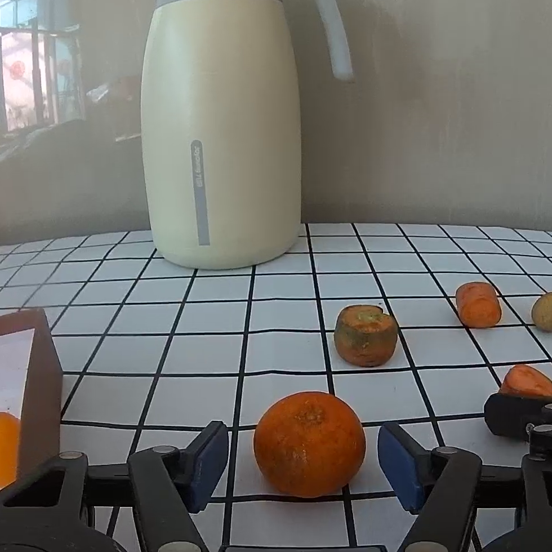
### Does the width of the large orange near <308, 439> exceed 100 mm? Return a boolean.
false

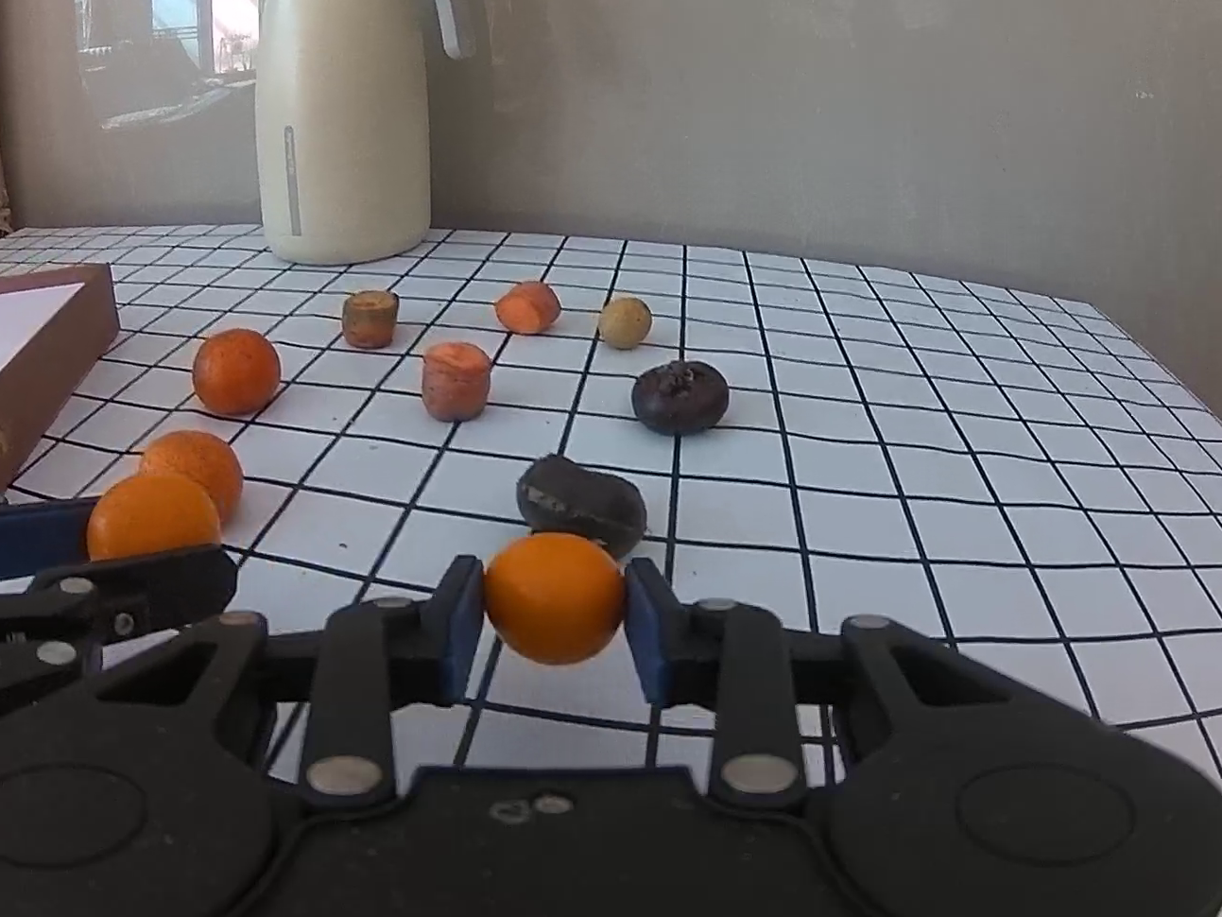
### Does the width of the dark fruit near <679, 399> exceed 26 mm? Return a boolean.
true

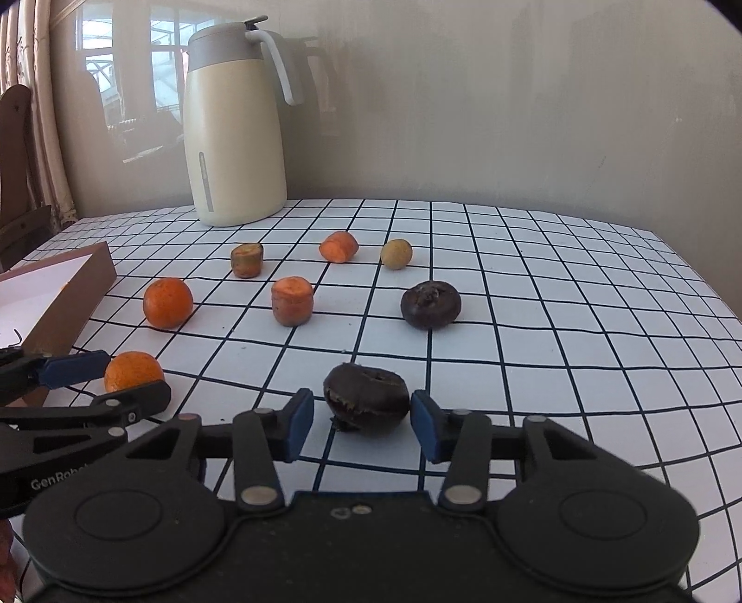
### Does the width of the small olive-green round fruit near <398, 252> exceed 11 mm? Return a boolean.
true

